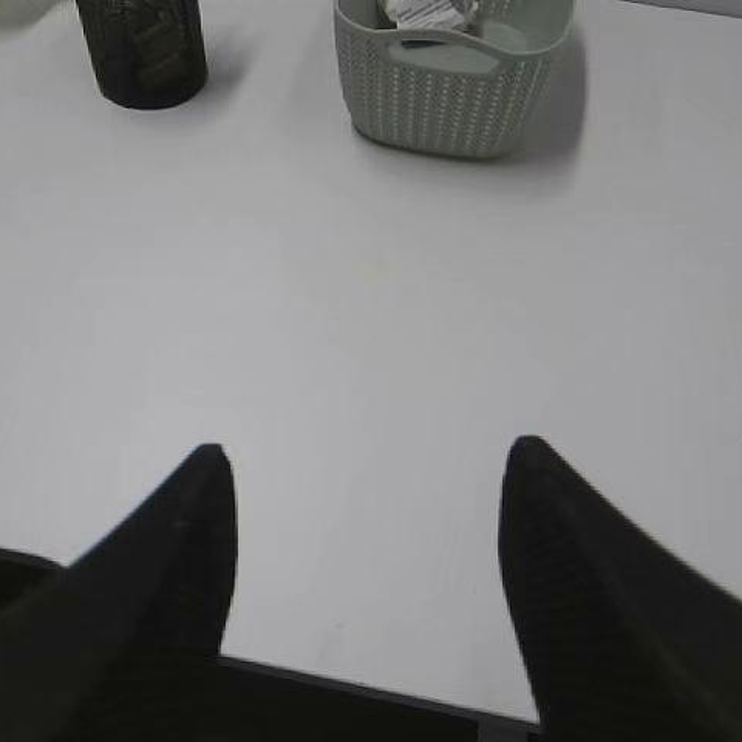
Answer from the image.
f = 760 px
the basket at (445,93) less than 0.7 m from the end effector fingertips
yes
